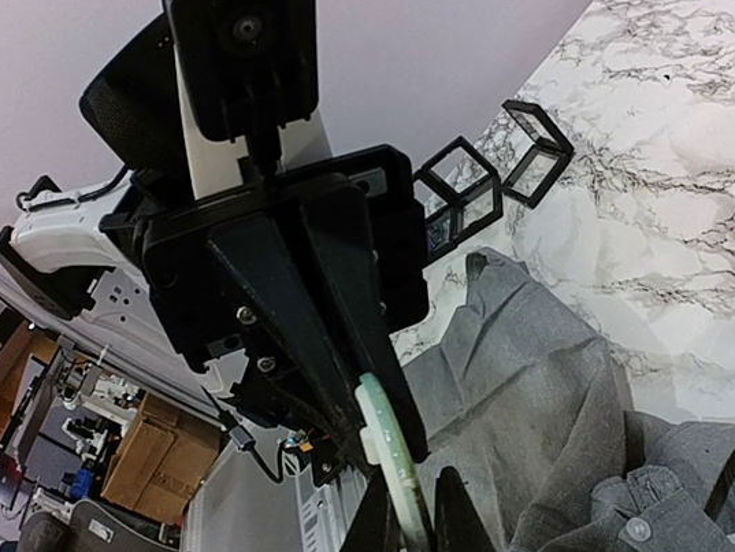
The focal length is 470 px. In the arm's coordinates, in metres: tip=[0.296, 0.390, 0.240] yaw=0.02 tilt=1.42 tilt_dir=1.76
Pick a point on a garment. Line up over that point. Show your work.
Garment: at (582, 486)
Where the gripper would land: (639, 542)
Error right in the picture ≈ -0.036 m
Error up in the picture ≈ 0.049 m
Picture right, in the arm's axes = (cos(yaw), sin(yaw)) = (cos(0.02), sin(0.02)) = (1.000, 0.020)
Picture up, in the arm's axes = (-sin(yaw), cos(yaw)) = (-0.020, 1.000)
Move = error right × picture right + error up × picture up = -0.036 × (1.000, 0.020) + 0.049 × (-0.020, 1.000) = (-0.037, 0.048) m
New position = tip + move = (0.296, 0.390) + (-0.037, 0.048) = (0.259, 0.438) m
Length of the move = √((-0.037)² + 0.048²) = 0.061 m
Lined up before the move (within 0.02 m)? 0.061 ≥ 0.02, so no
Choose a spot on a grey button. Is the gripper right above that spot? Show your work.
Grey button: at (637, 528)
Where the gripper would land: (639, 542)
Error right in the picture ≈ 0.000 m
Error up in the picture ≈ 0.007 m
Picture right, in the arm's axes = (cos(yaw), sin(yaw)) = (cos(0.02), sin(0.02)) = (1.000, 0.020)
Picture up, in the arm's axes = (-sin(yaw), cos(yaw)) = (-0.020, 1.000)
Move = error right × picture right + error up × picture up = 0.000 × (1.000, 0.020) + 0.007 × (-0.020, 1.000) = (0.000, 0.007) m
New position = tip + move = (0.296, 0.390) + (0.000, 0.007) = (0.296, 0.397) m
Length of the move = √(0.000² + 0.007²) = 0.007 m
Lined up (within 0.02 m)? 0.007 < 0.02, so yes
